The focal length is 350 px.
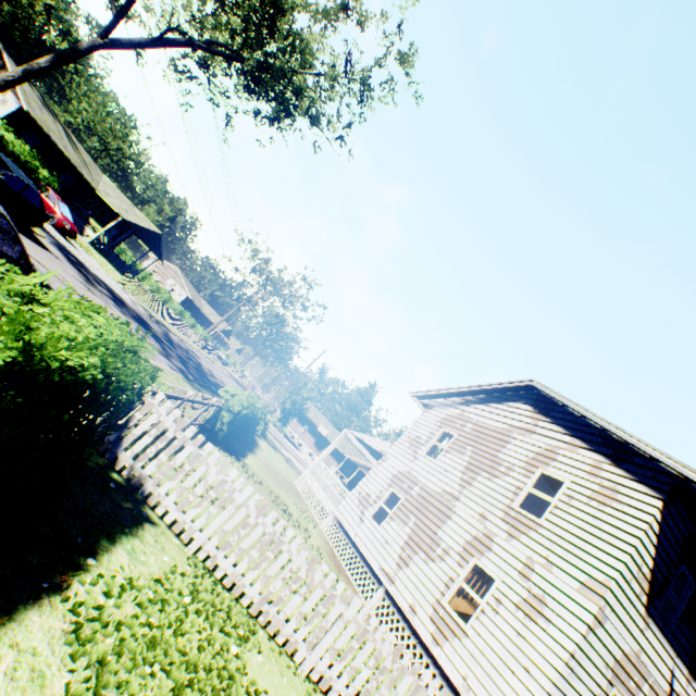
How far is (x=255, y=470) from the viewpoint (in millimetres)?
14312

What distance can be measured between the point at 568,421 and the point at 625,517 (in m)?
3.68

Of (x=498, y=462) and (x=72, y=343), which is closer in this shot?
(x=72, y=343)

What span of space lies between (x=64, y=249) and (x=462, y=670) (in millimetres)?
25381

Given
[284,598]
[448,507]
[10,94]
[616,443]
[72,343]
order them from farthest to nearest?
[10,94]
[448,507]
[616,443]
[284,598]
[72,343]

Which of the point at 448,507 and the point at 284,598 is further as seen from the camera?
the point at 448,507

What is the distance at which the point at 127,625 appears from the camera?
343 cm

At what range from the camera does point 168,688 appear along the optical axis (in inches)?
124

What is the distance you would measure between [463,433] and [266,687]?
11988mm

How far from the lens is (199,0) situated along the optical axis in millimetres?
22656

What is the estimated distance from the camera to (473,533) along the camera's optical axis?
11.0 meters

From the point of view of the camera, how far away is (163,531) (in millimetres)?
5293

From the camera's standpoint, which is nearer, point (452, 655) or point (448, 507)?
point (452, 655)

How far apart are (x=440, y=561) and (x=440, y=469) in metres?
3.66

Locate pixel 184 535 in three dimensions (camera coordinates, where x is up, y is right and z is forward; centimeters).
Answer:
(-292, -255, 541)

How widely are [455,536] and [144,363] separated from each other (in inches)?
435

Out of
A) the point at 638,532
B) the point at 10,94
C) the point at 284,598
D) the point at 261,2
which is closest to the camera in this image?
the point at 284,598

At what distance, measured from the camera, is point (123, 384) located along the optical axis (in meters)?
3.73

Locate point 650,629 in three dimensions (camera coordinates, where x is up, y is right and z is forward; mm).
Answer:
(-6974, 7513, 8633)

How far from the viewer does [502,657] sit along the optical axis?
818 cm

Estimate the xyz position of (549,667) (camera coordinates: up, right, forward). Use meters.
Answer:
(-6.92, 4.37, 7.54)

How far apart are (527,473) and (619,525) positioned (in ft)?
9.41

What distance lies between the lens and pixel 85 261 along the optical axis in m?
22.6
